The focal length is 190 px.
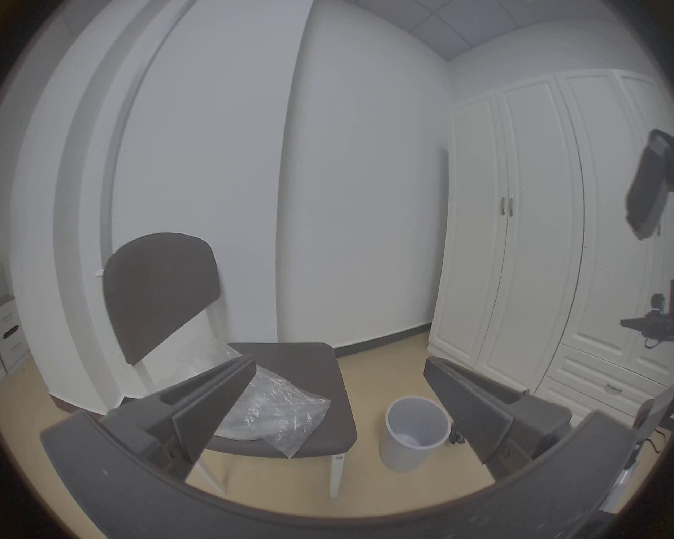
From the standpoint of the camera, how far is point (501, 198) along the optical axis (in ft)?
2.46

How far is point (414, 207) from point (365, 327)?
88.4 centimetres

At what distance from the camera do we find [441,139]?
1.20 meters

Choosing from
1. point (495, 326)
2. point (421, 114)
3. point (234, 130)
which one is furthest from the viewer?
point (421, 114)

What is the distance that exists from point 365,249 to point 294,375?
0.81 m

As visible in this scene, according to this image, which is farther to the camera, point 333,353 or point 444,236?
point 444,236

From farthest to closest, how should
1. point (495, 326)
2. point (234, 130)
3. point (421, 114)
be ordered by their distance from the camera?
1. point (421, 114)
2. point (495, 326)
3. point (234, 130)

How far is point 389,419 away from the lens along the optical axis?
581 mm

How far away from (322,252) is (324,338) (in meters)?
0.53

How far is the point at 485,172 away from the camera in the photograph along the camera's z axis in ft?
2.64

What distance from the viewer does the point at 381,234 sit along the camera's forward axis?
112.4 cm

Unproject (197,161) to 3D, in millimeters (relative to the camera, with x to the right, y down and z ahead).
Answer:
(-459, -352, 470)

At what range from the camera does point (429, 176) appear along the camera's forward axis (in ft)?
3.93

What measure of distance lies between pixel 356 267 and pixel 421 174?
2.714ft

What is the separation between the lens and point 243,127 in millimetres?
502

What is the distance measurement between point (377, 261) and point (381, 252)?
6.5cm

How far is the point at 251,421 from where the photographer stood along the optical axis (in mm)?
253

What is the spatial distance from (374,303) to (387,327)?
0.848 feet

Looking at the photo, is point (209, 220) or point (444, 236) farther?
point (444, 236)

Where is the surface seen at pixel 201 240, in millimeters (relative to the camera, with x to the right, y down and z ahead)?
(-397, -83, 471)

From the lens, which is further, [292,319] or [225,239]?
[292,319]

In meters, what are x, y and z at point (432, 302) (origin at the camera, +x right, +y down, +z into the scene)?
(0.806, 0.282, 1.470)

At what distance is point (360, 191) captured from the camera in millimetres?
1015
